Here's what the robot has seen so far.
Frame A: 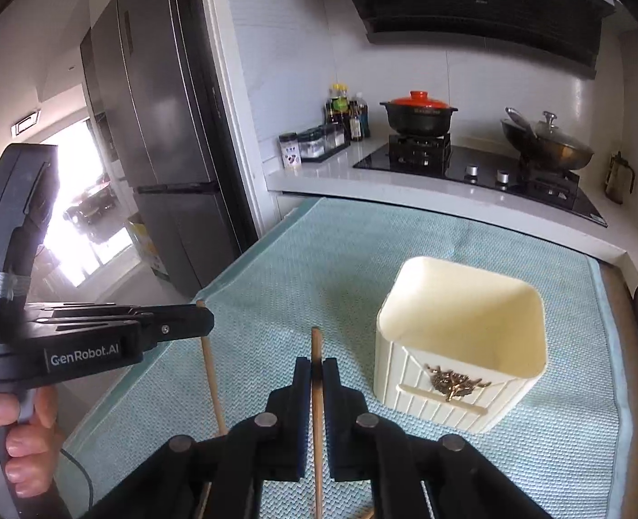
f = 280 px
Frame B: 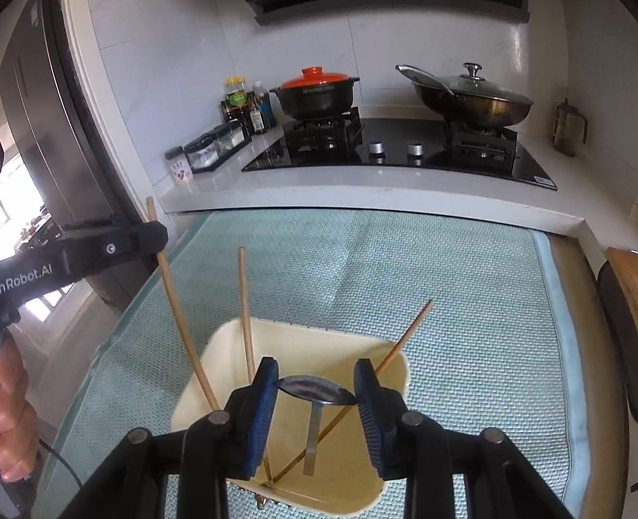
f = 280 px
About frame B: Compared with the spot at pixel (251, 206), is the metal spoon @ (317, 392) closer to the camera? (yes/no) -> Yes
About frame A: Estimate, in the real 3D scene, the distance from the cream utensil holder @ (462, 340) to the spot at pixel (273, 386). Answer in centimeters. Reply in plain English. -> Roughly 25.2 centimetres in a straight line.
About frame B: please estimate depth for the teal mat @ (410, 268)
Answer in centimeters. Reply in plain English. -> The camera is 41.6 centimetres from the teal mat @ (410, 268).
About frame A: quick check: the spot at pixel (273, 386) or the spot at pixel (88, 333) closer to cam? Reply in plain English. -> The spot at pixel (88, 333) is closest.
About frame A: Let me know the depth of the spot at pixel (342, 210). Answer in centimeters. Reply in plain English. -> About 68.8 centimetres.
